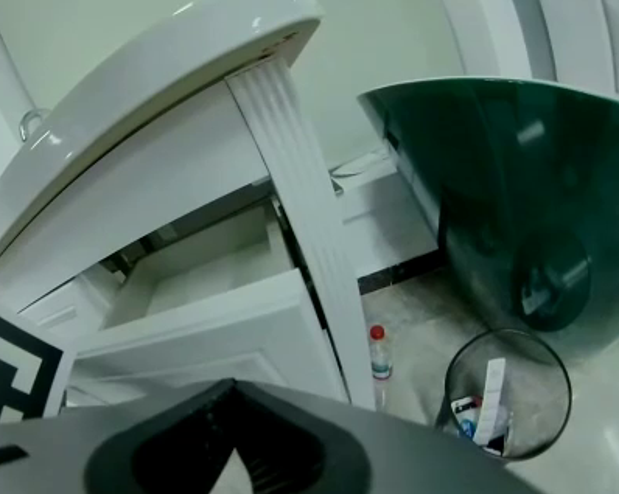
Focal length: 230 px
Compute the depth of the spot at column 41, row 303 in camera coordinates. Give it in millimeters. No need to be exact. Digits only.
192
Which is closest to the camera between the spot at column 75, row 156 and the spot at column 157, row 121?
spot at column 75, row 156
From where the camera stands, is the spot at column 402, row 123 or the spot at column 388, row 392 closer?
spot at column 402, row 123
At what distance from the camera does the spot at column 47, row 286 appear, in millimeters? No need to be exact. Digits only.
186
What's the spatial distance between the spot at column 41, row 303 and the spot at column 388, row 392, in millimeters? No need to be exact. Digits only.
796
camera to the spot at column 276, row 86 distance pls
Give it in millimeters. No need to be exact. Digits only.
167
